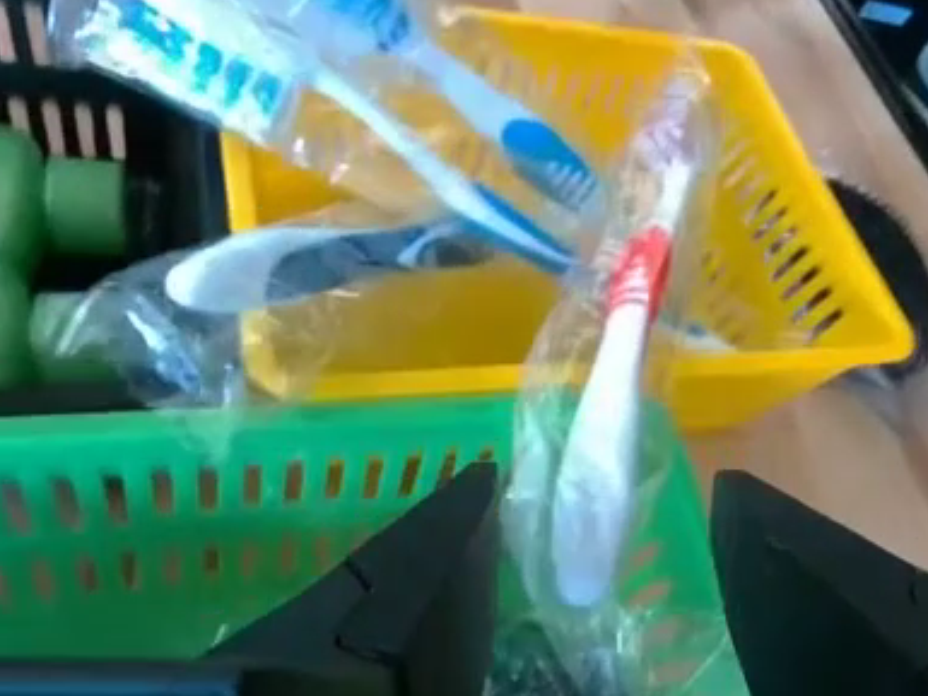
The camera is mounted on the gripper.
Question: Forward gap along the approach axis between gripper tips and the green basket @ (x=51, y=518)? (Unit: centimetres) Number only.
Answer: 1.4

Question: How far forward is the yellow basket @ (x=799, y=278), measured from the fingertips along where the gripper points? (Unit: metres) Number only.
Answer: 0.116

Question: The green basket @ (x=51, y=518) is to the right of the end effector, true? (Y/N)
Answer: N

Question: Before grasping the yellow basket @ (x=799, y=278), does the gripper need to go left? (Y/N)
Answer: N

